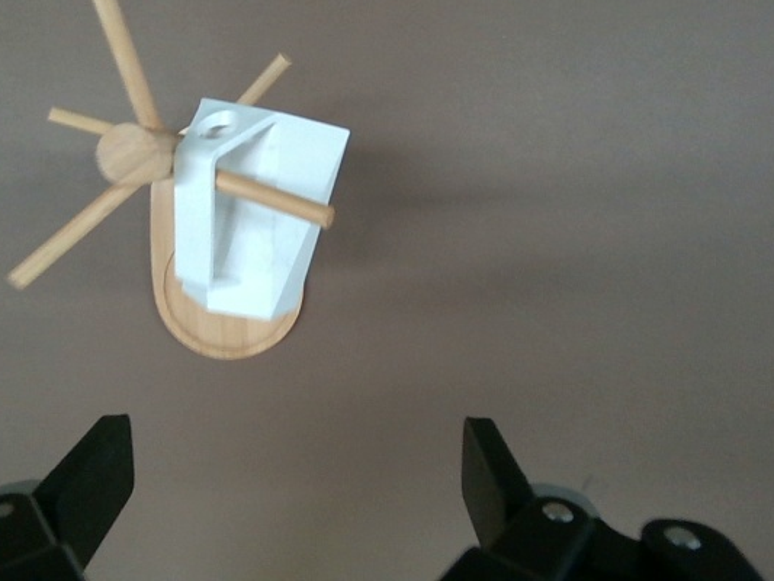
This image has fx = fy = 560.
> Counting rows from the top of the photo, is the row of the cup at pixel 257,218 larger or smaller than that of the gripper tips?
Smaller
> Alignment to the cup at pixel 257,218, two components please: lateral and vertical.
Left 1.0 inches, up 2.5 inches
